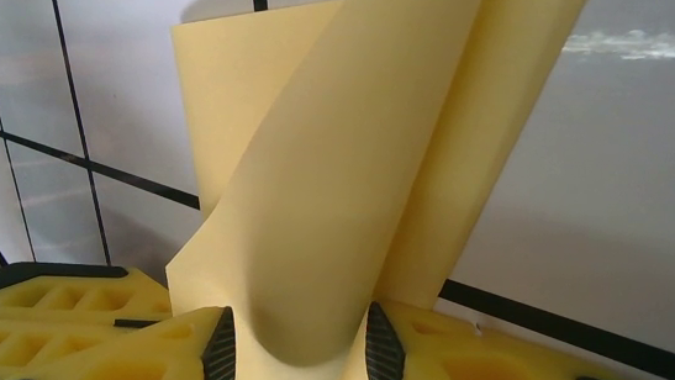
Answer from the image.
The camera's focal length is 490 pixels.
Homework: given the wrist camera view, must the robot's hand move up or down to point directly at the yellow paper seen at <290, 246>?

up

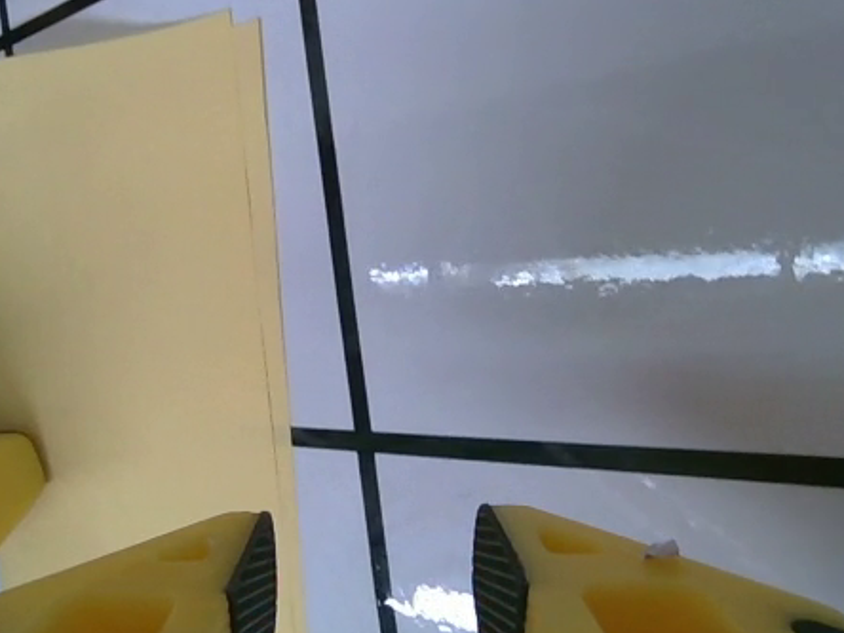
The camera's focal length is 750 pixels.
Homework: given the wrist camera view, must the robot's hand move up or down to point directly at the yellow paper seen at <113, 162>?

up

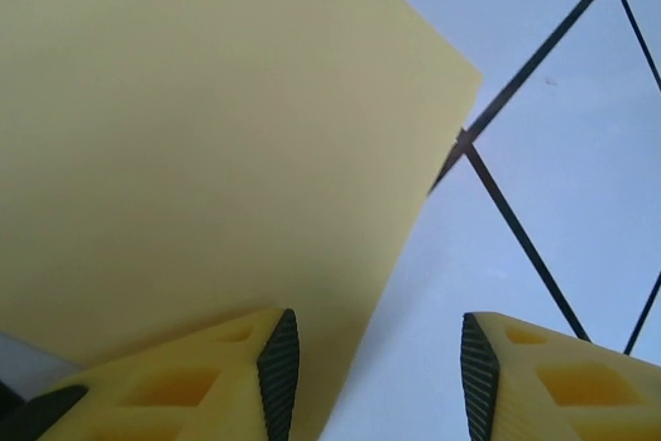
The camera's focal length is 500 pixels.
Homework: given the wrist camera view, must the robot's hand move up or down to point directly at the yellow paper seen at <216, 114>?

up

